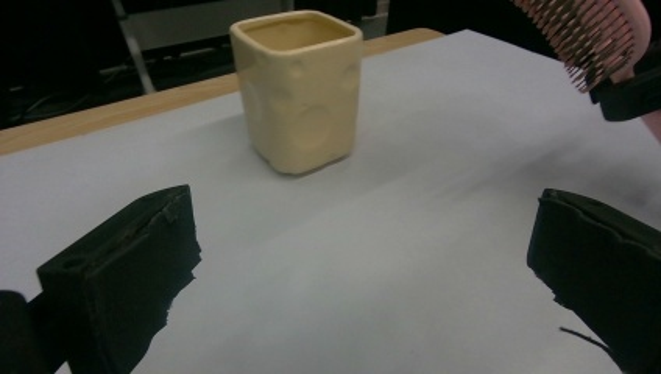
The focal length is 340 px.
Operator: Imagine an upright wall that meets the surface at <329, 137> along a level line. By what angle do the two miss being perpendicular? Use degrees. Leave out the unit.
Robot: 88
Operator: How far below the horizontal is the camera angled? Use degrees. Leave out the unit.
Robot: 43
